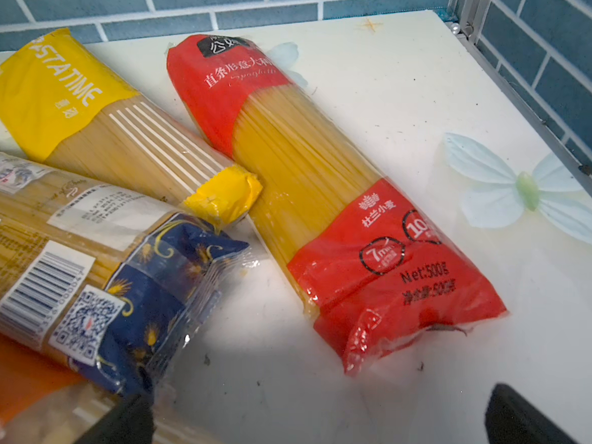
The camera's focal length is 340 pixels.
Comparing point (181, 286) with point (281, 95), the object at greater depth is point (281, 95).
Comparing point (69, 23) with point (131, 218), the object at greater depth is point (69, 23).
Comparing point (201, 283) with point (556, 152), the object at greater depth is point (556, 152).
